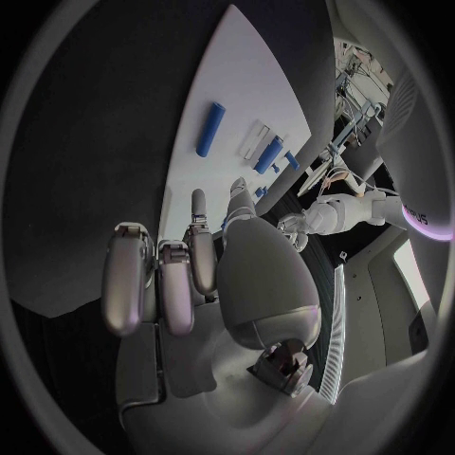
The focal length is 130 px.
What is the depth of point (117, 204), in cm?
12.3
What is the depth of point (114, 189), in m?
0.107
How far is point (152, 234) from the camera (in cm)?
21.6
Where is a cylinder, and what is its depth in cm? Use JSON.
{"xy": [215, 116], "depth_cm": 10.4}
